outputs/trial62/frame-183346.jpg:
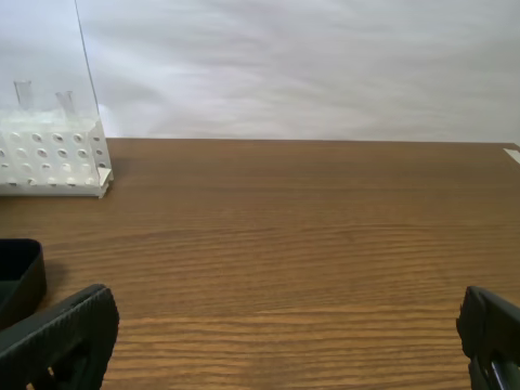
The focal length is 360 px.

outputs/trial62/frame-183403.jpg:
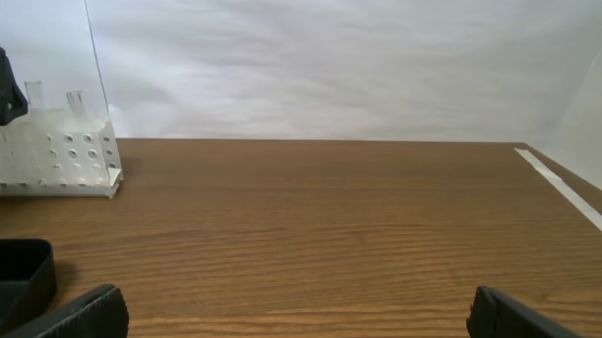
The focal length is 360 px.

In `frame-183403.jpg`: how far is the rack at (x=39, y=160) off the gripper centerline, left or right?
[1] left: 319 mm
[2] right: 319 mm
1
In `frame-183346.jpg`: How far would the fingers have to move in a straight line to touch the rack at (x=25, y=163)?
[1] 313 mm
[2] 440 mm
2
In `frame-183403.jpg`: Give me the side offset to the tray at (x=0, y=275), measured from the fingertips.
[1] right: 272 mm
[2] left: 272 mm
2
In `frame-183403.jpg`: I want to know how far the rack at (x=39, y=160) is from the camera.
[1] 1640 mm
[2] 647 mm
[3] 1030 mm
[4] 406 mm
4
